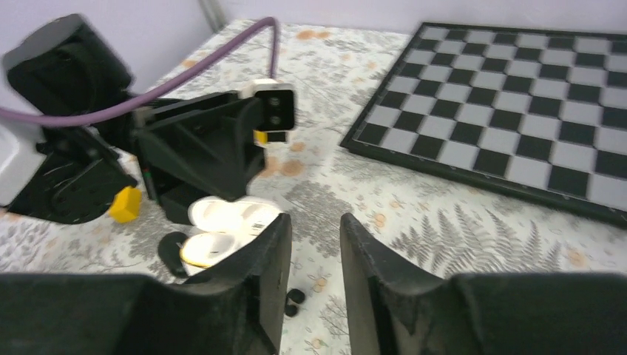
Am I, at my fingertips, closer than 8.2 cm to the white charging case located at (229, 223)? yes
